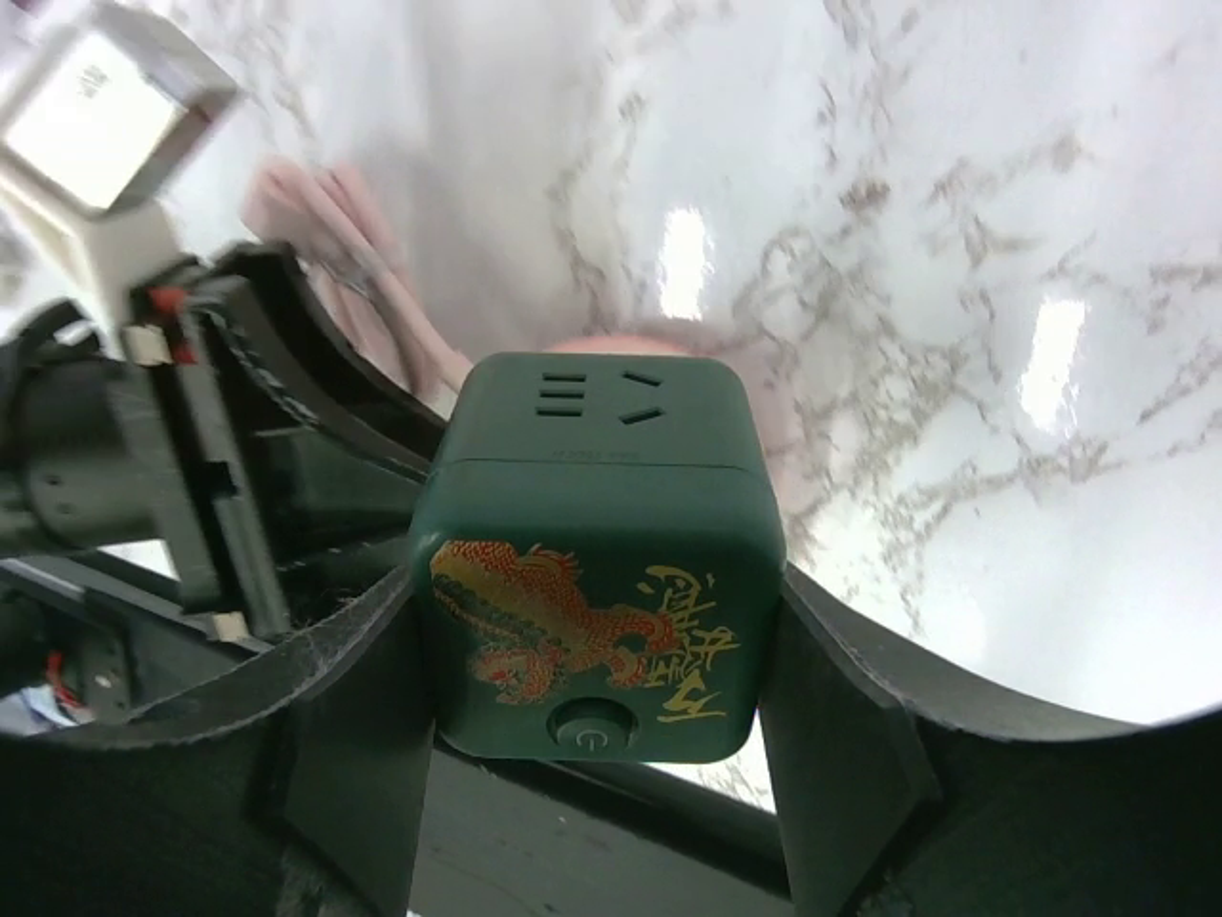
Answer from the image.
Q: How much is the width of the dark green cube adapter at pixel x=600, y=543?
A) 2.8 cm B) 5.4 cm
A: B)
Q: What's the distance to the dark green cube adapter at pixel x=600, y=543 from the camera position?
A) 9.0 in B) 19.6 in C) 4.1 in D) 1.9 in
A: C)
